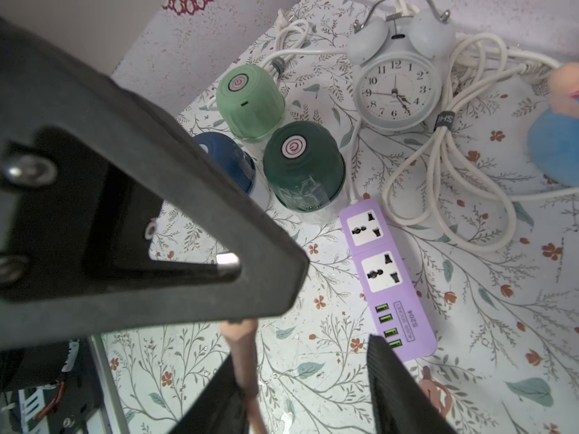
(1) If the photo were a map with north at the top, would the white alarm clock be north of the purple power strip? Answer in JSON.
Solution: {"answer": "yes"}
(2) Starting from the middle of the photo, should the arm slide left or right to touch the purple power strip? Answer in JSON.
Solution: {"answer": "right"}
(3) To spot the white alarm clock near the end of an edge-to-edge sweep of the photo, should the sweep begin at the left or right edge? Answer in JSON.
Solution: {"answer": "left"}
